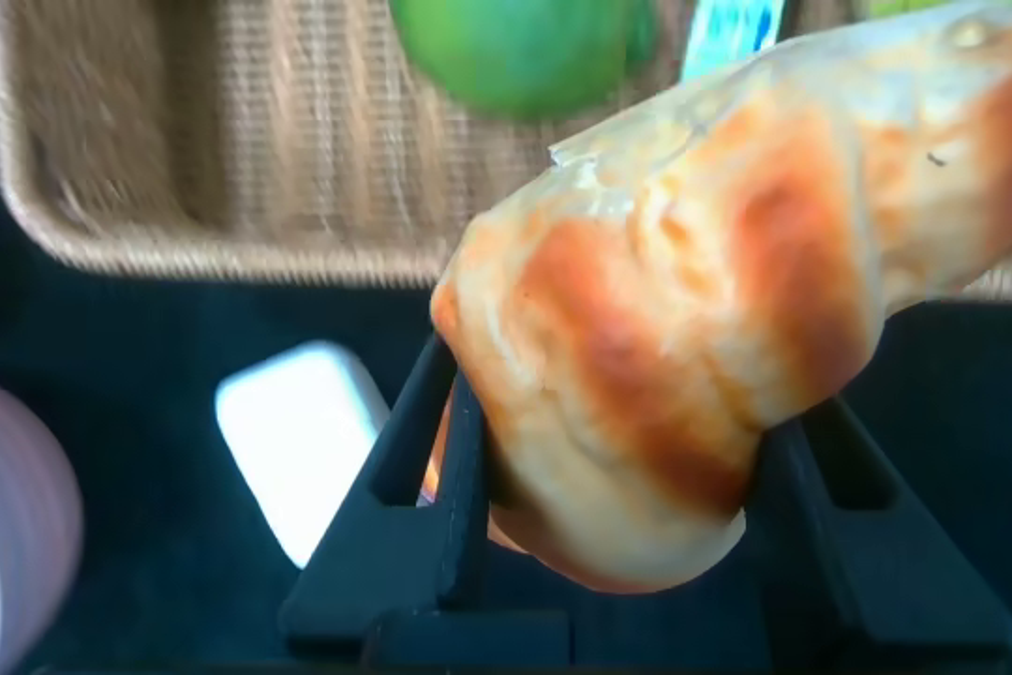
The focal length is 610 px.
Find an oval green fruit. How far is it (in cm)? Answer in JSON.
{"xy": [531, 59], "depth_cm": 16.9}
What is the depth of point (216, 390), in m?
0.257
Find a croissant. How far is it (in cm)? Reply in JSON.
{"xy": [671, 289], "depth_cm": 8.4}
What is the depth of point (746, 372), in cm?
8.7
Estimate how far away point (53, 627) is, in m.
0.277
